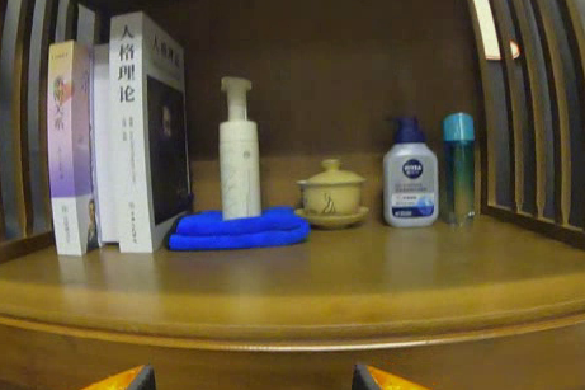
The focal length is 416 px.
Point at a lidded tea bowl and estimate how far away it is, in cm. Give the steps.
Location: (331, 195)
Edge pixels: (302, 196), (365, 192)
Size in pixels = sqrt((365 - 302)^2 + (196 - 192)^2) = 63 px
Physical size ≈ 7.1 cm
Distance from the camera = focal length * physical size / size in pixels = 416 * 7.1 / 63 = 46.9 cm
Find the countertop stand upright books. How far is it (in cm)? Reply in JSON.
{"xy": [117, 141], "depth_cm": 37.3}
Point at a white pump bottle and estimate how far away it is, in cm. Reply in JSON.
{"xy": [239, 154], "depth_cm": 43.9}
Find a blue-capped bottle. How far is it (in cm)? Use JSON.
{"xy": [410, 177], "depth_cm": 43.2}
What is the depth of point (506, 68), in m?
0.385
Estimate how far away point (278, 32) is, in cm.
51.5
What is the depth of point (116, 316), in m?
0.220
